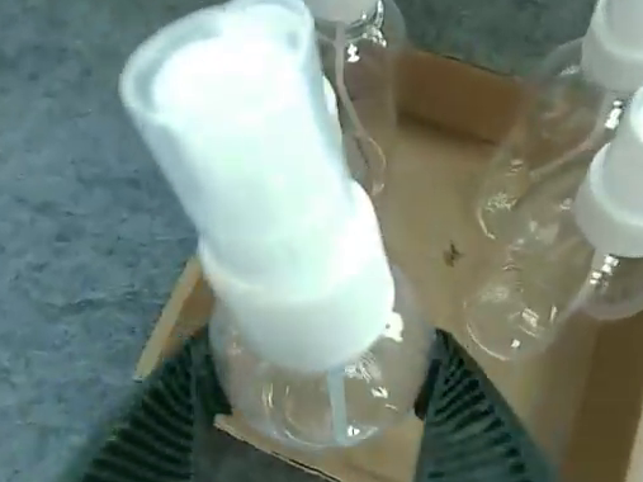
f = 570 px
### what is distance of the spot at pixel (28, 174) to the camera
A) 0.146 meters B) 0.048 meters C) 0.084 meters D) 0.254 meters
D) 0.254 meters

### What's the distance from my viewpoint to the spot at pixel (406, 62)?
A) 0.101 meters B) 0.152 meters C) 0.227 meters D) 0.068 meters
C) 0.227 meters

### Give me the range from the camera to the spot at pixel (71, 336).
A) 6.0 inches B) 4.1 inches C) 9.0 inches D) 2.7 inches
C) 9.0 inches

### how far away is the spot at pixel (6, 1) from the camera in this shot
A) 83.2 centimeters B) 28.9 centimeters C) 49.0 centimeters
B) 28.9 centimeters

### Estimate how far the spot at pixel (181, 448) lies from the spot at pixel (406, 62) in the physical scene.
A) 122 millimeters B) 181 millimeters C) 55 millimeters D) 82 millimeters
B) 181 millimeters

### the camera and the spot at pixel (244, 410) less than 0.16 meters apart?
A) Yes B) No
A) Yes

